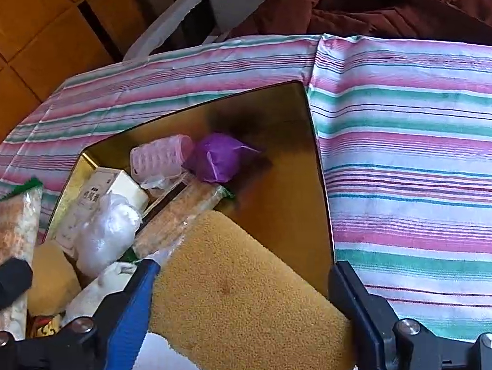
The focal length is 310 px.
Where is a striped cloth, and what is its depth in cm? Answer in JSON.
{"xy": [467, 184], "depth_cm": 20.1}
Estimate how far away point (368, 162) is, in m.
0.246
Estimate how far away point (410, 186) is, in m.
0.220
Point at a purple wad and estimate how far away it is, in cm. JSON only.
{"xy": [220, 154], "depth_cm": 26.4}
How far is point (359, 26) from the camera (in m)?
0.403
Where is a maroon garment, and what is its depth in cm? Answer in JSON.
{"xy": [418, 5], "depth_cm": 36.4}
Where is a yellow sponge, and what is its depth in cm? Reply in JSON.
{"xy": [245, 313], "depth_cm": 9.4}
